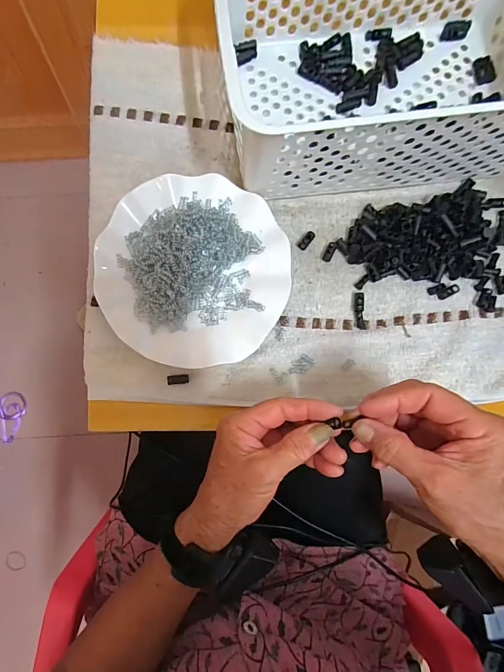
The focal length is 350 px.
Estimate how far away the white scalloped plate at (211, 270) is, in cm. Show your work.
Opposite edges: (93, 272), (291, 272)
Actual span ≈ 19.3 cm
Span in the image = 291 − 93 = 198 px
Depth = focal length × actual span / span in the image = 350 × 19.3 / 198 = 34.1 cm
